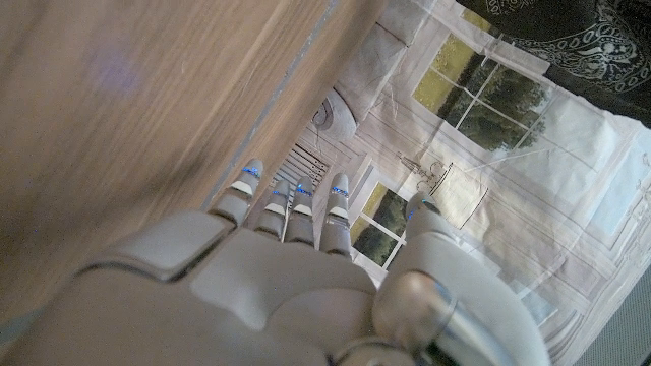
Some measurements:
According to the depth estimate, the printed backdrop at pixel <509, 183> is 51.7 cm from the camera.
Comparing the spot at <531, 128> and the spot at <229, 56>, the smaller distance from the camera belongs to the spot at <229, 56>.
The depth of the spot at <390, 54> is 51.4 cm.
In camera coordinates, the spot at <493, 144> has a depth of 51.6 cm.
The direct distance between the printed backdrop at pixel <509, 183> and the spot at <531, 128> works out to 11.6 cm.
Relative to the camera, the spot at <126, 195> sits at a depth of 14.7 cm.
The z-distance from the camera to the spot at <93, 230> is 13.9 cm.
